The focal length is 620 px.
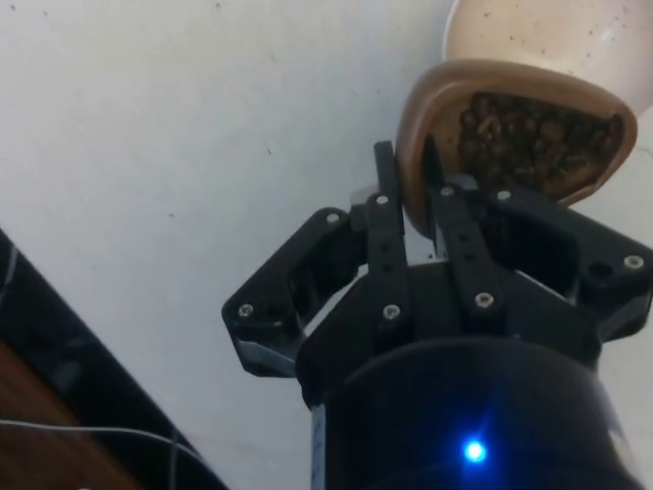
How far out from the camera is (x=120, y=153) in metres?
0.496

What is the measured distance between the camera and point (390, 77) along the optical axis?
40.5 centimetres

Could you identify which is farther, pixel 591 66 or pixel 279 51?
pixel 279 51

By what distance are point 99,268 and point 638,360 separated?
1.563 feet

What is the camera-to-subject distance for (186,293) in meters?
0.581

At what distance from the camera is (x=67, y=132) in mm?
495

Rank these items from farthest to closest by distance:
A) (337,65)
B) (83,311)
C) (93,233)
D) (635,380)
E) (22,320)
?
(22,320), (83,311), (93,233), (635,380), (337,65)

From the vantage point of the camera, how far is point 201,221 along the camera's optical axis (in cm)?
52.0

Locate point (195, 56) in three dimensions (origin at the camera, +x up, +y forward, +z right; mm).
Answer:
(137, 429, -92)

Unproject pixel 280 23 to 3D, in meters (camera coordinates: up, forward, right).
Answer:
(0.149, 0.401, -0.032)

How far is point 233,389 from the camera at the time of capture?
2.152ft

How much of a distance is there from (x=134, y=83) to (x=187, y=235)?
0.136 metres

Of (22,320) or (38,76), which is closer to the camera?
(38,76)

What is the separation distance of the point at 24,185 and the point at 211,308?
0.194m

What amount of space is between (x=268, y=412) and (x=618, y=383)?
34.5 cm

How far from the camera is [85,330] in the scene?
67.4cm

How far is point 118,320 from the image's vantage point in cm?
62.9

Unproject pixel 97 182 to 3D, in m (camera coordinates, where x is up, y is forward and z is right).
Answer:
(0.061, 0.520, -0.193)

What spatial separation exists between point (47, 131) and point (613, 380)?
1.650 ft

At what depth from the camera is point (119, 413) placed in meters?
0.827

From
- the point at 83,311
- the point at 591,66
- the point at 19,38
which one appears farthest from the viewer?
the point at 83,311

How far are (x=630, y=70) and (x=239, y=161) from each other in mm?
270
